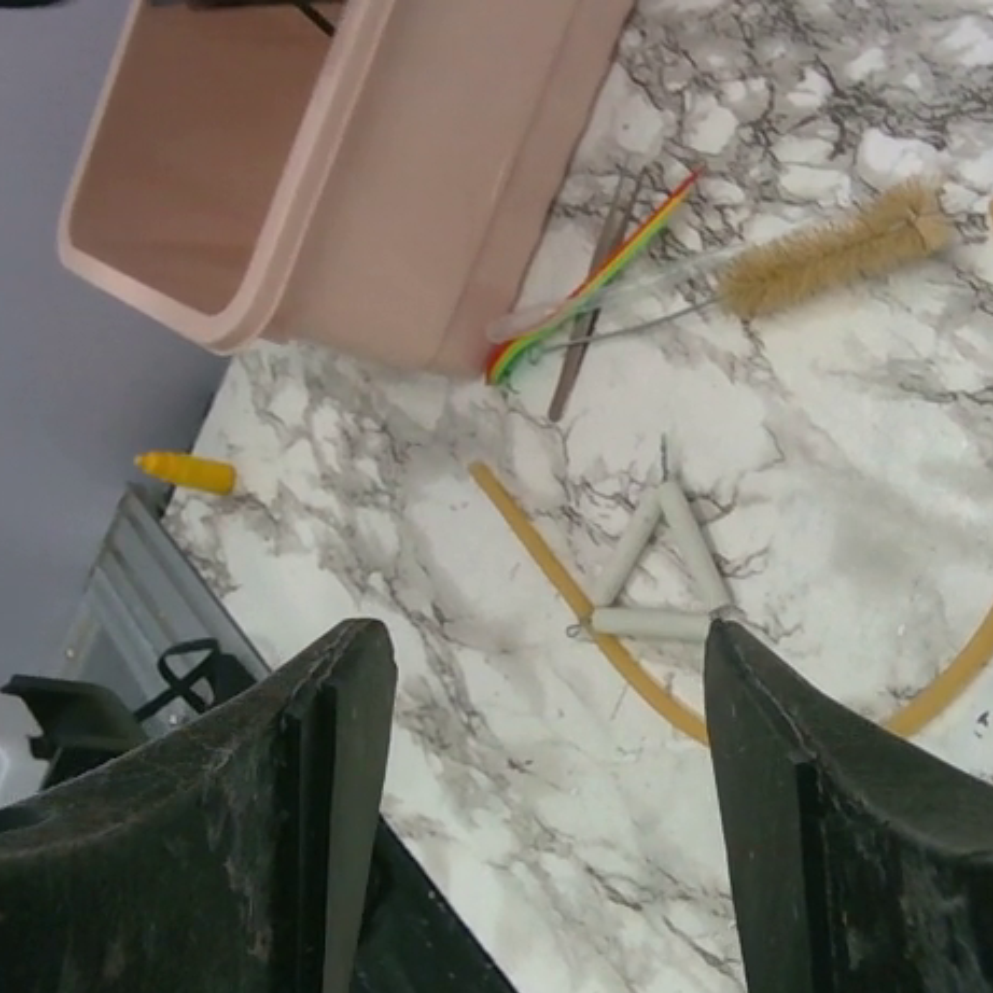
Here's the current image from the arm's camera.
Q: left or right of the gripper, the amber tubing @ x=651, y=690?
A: right
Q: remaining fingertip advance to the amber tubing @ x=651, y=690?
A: 4.2 in
